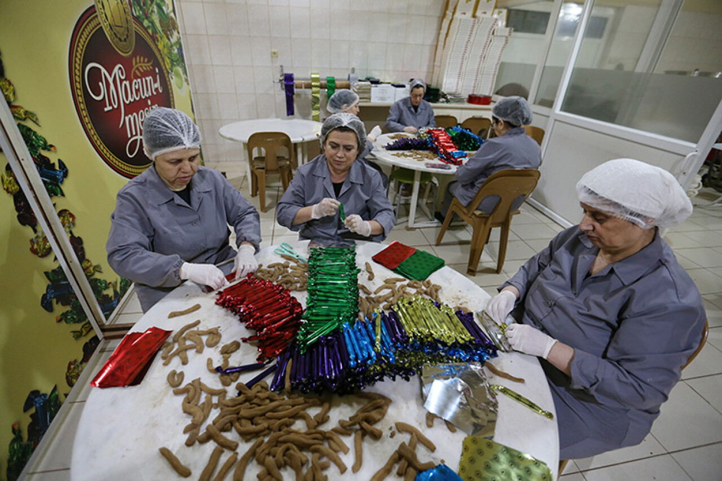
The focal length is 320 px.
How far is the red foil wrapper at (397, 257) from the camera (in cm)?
183.8
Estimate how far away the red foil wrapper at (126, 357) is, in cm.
115.2
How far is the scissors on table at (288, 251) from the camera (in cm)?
187.6
